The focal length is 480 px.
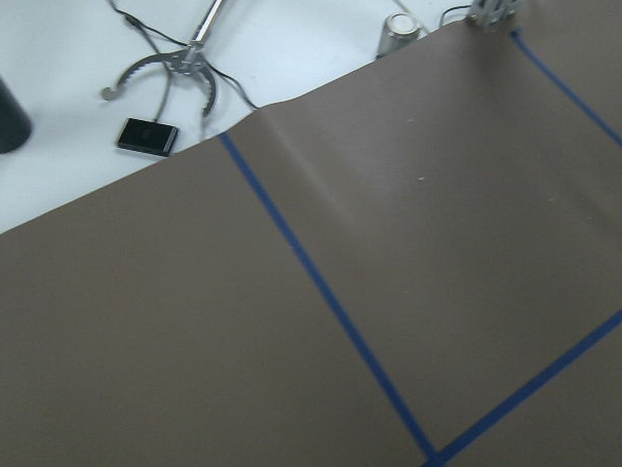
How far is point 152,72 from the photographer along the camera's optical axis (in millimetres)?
630

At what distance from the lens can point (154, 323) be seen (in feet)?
1.422

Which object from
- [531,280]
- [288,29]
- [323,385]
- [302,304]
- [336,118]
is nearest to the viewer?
[323,385]

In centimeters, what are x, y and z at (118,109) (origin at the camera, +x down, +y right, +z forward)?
(-15.4, -23.8, 59.2)

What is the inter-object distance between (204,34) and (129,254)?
346 millimetres

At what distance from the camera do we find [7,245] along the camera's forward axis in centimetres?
44.7

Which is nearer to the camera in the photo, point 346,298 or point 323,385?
point 323,385

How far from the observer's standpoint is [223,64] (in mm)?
642

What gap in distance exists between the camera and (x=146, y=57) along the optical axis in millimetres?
623

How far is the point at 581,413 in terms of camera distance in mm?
439

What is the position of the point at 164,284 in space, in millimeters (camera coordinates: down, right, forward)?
(48, -137, 450)

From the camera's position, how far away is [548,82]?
0.614 metres

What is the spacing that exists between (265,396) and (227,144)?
26.7 centimetres

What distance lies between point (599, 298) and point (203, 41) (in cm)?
57.5

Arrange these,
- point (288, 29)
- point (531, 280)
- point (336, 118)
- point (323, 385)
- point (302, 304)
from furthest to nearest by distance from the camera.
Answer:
point (288, 29) > point (336, 118) > point (531, 280) > point (302, 304) > point (323, 385)

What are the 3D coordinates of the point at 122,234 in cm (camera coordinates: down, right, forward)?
(0.1, -18.3, 46.5)

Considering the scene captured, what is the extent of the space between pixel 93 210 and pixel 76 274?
0.067m

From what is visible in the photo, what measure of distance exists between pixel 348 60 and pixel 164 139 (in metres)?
0.274

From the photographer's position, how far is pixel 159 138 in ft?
1.831

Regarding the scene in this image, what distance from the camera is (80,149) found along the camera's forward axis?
0.555 metres

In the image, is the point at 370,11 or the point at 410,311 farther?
the point at 370,11

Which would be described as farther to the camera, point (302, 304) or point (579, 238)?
point (579, 238)

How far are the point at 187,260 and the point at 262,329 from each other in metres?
0.100
